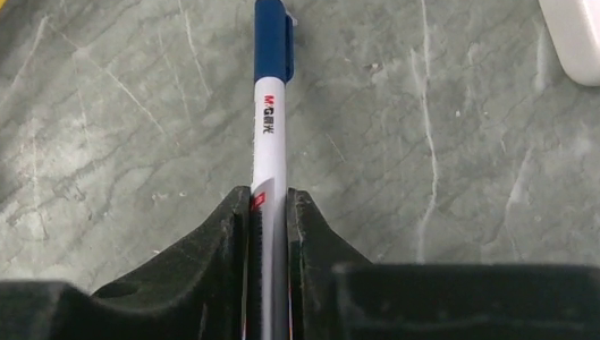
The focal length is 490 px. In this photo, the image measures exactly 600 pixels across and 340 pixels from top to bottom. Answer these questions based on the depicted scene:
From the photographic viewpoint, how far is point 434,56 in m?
0.19

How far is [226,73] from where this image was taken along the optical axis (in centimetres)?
19.0

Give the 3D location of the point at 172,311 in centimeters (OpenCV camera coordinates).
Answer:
(-1.6, 1.8, 6.4)

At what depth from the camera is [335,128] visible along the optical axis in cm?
18.7

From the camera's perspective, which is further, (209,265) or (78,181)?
(78,181)

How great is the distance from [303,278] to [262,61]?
10.0cm

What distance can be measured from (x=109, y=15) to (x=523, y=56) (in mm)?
162

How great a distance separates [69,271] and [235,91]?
0.09m

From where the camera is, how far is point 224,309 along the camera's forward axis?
10.2cm

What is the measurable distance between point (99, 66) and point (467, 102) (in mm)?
144

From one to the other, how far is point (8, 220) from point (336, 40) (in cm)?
14.6

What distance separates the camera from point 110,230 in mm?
189

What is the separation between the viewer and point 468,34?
0.19 meters

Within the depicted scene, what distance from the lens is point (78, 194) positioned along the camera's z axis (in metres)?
0.19

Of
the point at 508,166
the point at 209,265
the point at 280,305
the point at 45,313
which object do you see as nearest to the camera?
the point at 45,313

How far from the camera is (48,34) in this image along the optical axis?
193mm

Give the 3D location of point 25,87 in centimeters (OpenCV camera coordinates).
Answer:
(-11.0, -3.3, 19.2)

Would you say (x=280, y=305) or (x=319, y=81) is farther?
(x=319, y=81)

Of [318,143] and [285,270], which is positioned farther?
[318,143]

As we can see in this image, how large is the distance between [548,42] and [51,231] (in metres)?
0.20

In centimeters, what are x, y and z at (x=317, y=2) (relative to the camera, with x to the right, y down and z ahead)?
(0.7, -6.5, 18.9)

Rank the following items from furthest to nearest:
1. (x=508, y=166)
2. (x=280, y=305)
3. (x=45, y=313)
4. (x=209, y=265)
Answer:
(x=508, y=166) → (x=280, y=305) → (x=209, y=265) → (x=45, y=313)

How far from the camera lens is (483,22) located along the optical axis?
186 mm
